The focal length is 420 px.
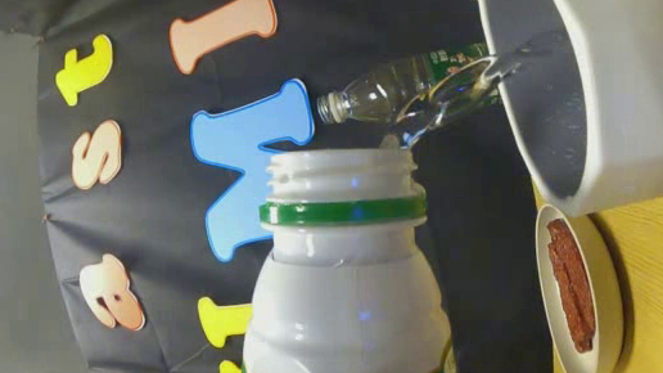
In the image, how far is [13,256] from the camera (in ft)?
3.89

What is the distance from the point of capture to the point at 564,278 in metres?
0.30

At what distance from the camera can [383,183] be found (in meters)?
0.09

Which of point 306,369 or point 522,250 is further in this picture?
point 522,250

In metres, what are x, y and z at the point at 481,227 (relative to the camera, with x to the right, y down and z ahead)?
(0.242, 0.073, 0.650)

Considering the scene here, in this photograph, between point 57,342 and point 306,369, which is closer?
point 306,369

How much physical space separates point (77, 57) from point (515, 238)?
121.6 cm

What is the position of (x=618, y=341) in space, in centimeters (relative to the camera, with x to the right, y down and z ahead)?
(17.9, 10.7, 20.1)

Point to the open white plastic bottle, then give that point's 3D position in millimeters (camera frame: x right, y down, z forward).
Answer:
[347,362], at (3, 41, 79)

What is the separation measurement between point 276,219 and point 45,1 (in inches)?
54.72

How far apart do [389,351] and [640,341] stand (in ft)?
0.69

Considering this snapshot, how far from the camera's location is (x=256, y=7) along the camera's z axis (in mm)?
817

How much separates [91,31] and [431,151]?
0.99m

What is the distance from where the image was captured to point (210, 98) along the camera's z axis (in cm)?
85.3

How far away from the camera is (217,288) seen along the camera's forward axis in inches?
32.90

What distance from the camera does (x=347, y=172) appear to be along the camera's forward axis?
0.09 meters

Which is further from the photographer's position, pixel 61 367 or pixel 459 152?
pixel 61 367

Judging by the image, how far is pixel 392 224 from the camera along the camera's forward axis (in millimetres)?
90
